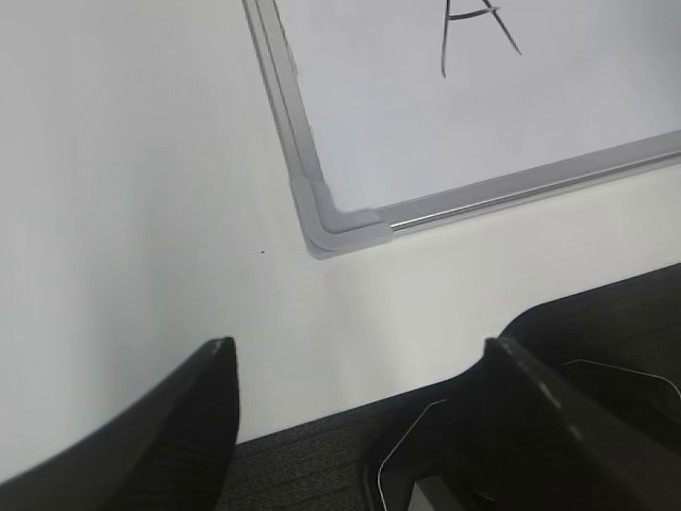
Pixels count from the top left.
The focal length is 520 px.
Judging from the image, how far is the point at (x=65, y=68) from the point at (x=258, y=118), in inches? Straight line: 4.8 inches.
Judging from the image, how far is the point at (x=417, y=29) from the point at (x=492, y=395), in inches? Straight line: 10.7 inches.
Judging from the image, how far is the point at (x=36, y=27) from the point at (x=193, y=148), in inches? Straight line: 5.1 inches.
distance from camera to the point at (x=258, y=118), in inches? The point at (x=258, y=118) sits about 12.5 inches away.
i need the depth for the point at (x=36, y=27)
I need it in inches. It's roughly 13.0 inches from the lens.
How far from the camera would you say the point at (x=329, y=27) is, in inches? 12.9 inches from the camera.
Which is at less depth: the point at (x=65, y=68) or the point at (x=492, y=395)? The point at (x=492, y=395) is closer.
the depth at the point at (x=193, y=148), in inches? The camera is 12.3 inches from the point at (x=193, y=148).
